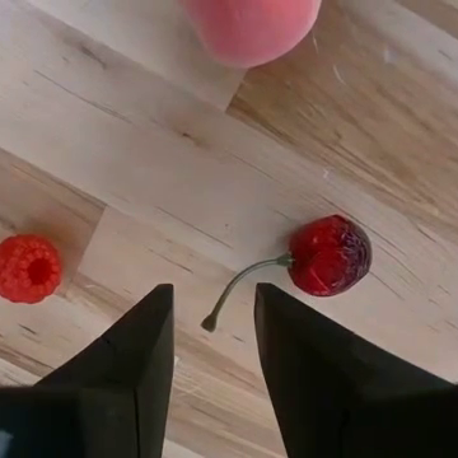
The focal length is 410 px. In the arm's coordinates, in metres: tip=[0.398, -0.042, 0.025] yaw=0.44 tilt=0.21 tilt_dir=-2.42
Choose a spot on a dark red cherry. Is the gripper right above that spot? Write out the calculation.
Dark red cherry: at (328, 256)
Where the gripper would land: (232, 247)
Error right in the picture ≈ 0.029 m
Error up in the picture ≈ 0.005 m, after correcting for the viewing angle (in raw pixels, the point is below the landing spot)
Picture right, in the arm's axes = (cos(yaw), sin(yaw)) = (cos(0.44), sin(0.44)) = (0.905, 0.426)
Picture up, in the arm's axes = (-sin(yaw), cos(yaw)) = (-0.426, 0.905)
Move = error right × picture right + error up × picture up = 0.029 × (0.905, 0.426) + 0.005 × (-0.426, 0.905) = (0.024, 0.017) m
Target = tip + move = (0.398, -0.042) + (0.024, 0.017) = (0.422, -0.025) m
Length of the move = √(0.024² + 0.017²) = 0.029 m
Lined up (within 0.02 m)? 0.029 ≥ 0.02, so no
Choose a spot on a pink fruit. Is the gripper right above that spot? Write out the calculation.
Pink fruit: at (252, 19)
Where the gripper would land: (232, 247)
Error right in the picture ≈ 0.004 m
Error up in the picture ≈ 0.067 m
Picture right, in the arm's axes = (cos(yaw), sin(yaw)) = (cos(0.44), sin(0.44)) = (0.905, 0.426)
Picture up, in the arm's axes = (-sin(yaw), cos(yaw)) = (-0.426, 0.905)
Move = error right × picture right + error up × picture up = 0.004 × (0.905, 0.426) + 0.067 × (-0.426, 0.905) = (-0.025, 0.062) m
Target = tip + move = (0.398, -0.042) + (-0.025, 0.062) = (0.373, 0.020) m
Length of the move = √((-0.025)² + 0.062²) = 0.067 m
Lined up (within 0.02 m)? 0.067 ≥ 0.02, so no
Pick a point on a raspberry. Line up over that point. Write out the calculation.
Raspberry: at (23, 269)
Where the gripper would land: (232, 247)
Error right in the picture ≈ -0.063 m
Error up in the picture ≈ -0.002 m
Picture right, in the arm's axes = (cos(yaw), sin(yaw)) = (cos(0.44), sin(0.44)) = (0.905, 0.426)
Picture up, in the arm's axes = (-sin(yaw), cos(yaw)) = (-0.426, 0.905)
Move = error right × picture right + error up × picture up = -0.063 × (0.905, 0.426) + (-0.002) × (-0.426, 0.905) = (-0.056, -0.029) m
Target = tip + move = (0.398, -0.042) + (-0.056, -0.029) = (0.342, -0.071) m
Length of the move = √((-0.056)² + (-0.029)²) = 0.063 m
Lined up before the move (within 0.02 m)? 0.063 ≥ 0.02, so no
